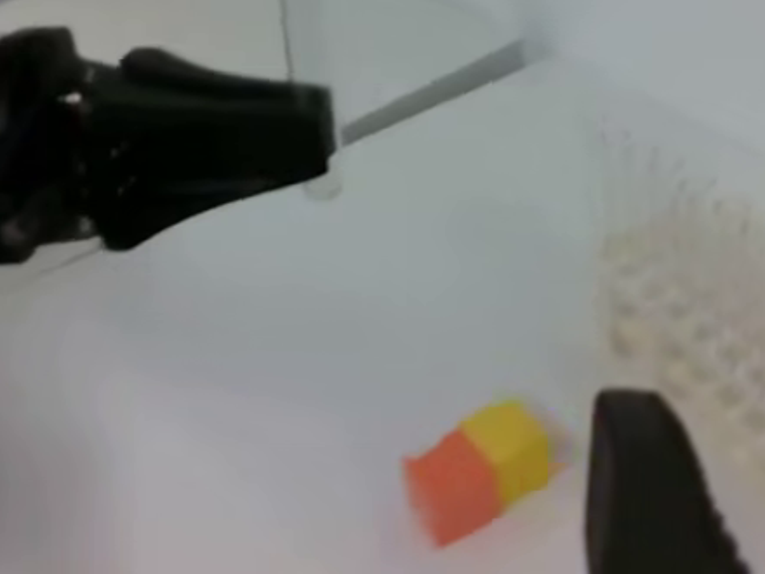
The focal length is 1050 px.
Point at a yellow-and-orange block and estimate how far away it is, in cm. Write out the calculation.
Pixel: (494, 460)
Endpoints: (415, 510), (542, 428)
Size in pixels = sqrt((542 - 415)^2 + (510 - 428)^2) = 151 px
Actual size ≈ 7.1 cm
Distance = focal length * actual size / size in pixels = 1050 * 7.1 / 151 = 49.4 cm
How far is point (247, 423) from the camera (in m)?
0.58
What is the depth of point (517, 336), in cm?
60.5
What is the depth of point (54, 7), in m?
1.11
